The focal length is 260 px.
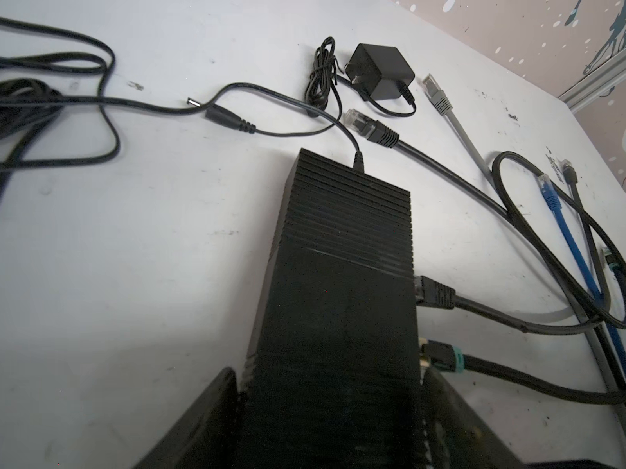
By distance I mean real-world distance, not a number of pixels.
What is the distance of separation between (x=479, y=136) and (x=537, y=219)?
0.106 metres

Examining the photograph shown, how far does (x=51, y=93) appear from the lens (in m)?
0.118

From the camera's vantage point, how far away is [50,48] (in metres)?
0.128

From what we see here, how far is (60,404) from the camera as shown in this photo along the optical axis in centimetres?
8.5

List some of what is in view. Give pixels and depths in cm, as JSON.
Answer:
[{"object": "grey plug", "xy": [436, 90], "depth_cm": 27.0}]

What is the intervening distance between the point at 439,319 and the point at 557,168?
1.234 feet

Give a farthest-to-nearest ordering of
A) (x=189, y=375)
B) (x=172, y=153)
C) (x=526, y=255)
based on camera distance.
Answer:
(x=526, y=255) → (x=172, y=153) → (x=189, y=375)

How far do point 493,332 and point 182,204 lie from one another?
0.204 meters

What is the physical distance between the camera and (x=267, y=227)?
0.448 feet

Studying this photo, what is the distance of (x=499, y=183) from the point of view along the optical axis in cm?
25.0

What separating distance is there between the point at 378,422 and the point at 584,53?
0.807 metres

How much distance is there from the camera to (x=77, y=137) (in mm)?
118

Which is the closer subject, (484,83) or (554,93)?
(484,83)

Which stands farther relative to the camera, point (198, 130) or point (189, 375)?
point (198, 130)

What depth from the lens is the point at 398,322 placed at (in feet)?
0.363

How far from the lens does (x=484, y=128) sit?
12.13 inches

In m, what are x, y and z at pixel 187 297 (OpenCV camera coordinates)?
(-0.050, 0.024, 0.110)

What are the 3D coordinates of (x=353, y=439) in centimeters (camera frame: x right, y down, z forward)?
(1.4, 6.2, 8.6)
